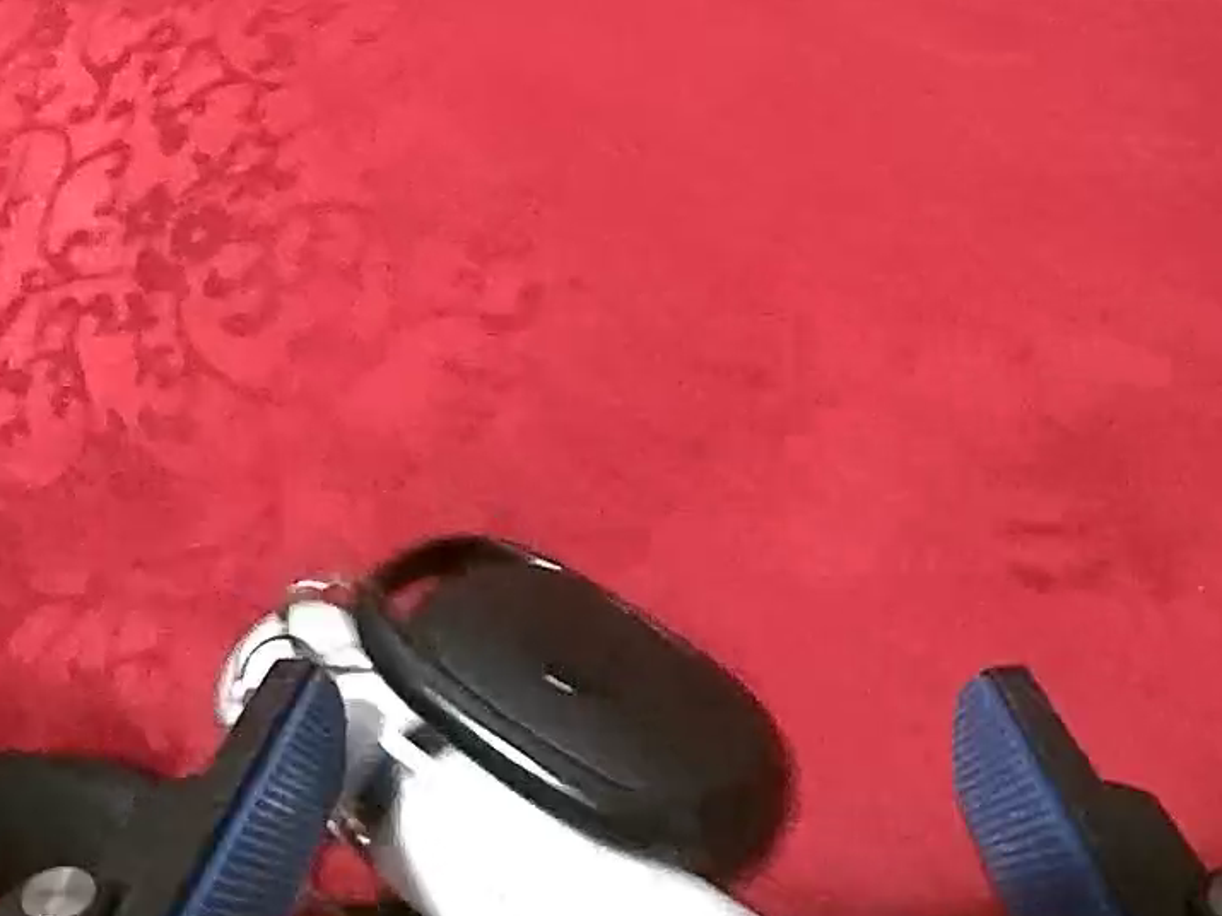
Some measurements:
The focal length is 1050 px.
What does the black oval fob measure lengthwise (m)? around 0.061 metres
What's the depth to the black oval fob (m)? around 0.120 metres
